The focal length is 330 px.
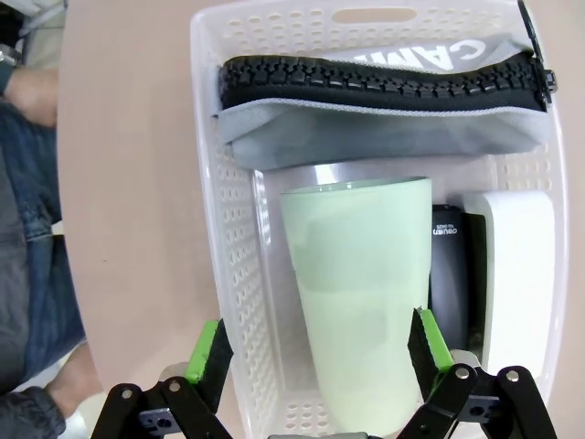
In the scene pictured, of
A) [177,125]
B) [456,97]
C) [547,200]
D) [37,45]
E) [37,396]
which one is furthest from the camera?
[37,45]

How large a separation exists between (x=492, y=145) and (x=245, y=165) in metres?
0.148

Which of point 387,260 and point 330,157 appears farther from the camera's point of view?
point 330,157

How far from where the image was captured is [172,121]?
241 millimetres

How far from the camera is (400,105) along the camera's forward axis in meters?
0.134

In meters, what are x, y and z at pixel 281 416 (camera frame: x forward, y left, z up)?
(0.224, 0.009, -0.146)

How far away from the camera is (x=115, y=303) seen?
0.853ft

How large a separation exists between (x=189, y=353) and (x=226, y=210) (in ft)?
0.488

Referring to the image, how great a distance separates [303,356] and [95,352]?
0.673 ft

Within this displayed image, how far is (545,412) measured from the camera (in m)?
0.065

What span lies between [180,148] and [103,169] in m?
0.076

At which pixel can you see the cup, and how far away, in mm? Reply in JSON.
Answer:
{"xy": [361, 297], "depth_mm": 152}

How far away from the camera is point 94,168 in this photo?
0.250 metres

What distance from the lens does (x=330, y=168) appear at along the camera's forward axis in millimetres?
235

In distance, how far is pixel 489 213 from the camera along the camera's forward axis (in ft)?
0.543

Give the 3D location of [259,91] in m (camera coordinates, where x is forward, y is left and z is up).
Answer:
(0.140, 0.015, 0.060)

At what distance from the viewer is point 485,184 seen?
0.740ft

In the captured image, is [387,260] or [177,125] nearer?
[387,260]

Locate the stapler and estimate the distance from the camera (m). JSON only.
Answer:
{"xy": [450, 274], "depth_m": 0.191}
